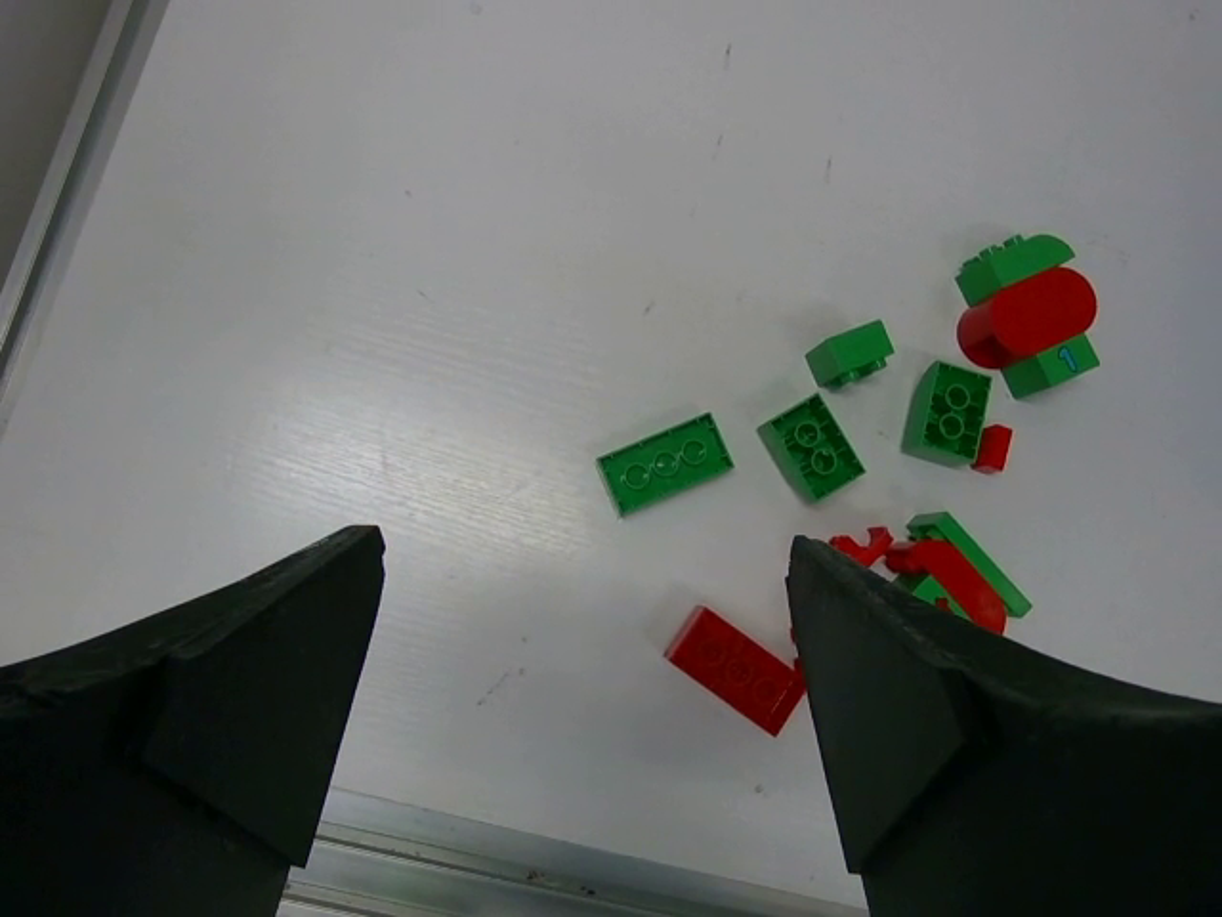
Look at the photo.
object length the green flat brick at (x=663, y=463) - 64 millimetres
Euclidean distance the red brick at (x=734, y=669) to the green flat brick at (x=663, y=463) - 107 millimetres
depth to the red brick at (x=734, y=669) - 361 millimetres
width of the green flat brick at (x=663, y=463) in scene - 31 millimetres
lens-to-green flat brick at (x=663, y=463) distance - 382 millimetres
